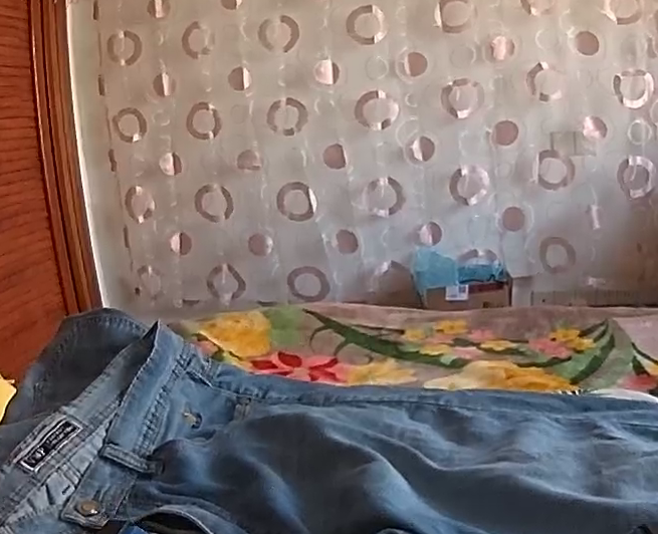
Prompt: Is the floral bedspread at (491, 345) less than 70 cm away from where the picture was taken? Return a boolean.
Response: false

